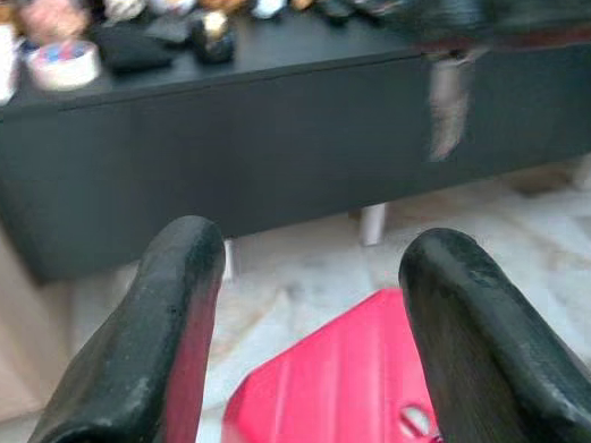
distance camera the point at (x=360, y=287)

Roughly 1139 mm.

what is distance of the point at (x=201, y=356) to the camera

Roughly 80 mm.

What's the z-distance of the point at (x=70, y=376) from the camera?

Roughly 60 mm.

Which sits closer to the camera, the point at (x=423, y=299) or the point at (x=305, y=198), in this frame?

The point at (x=423, y=299).

From the camera, how far is the point at (x=25, y=271)?

Roughly 770 mm.

how far away is the point at (x=25, y=271) from the point at (x=70, y=376)

Roughly 835 mm.

Estimate depth: the point at (x=359, y=204).

Roughly 979 mm.

need distance the point at (x=359, y=204) to the point at (x=360, y=287)

Roughly 256 mm.

